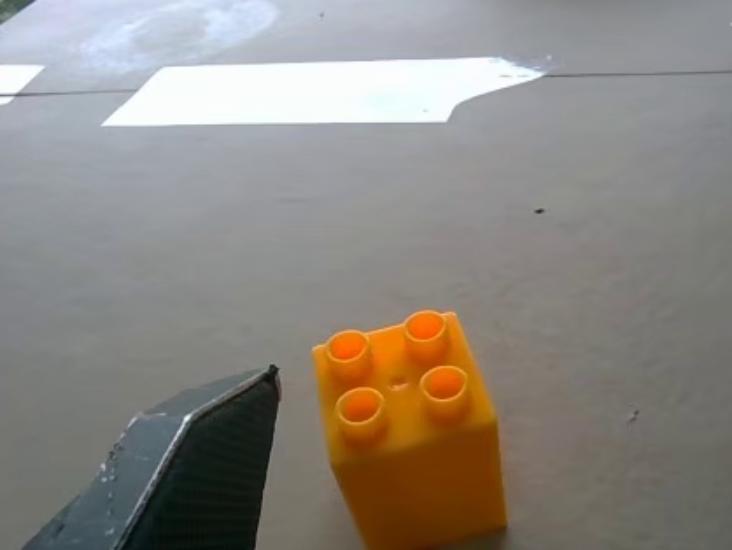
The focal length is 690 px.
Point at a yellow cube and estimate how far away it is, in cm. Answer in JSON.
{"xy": [410, 433], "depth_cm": 12.5}
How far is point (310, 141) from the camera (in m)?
0.298
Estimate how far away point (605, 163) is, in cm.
25.7
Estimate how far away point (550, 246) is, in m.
0.222
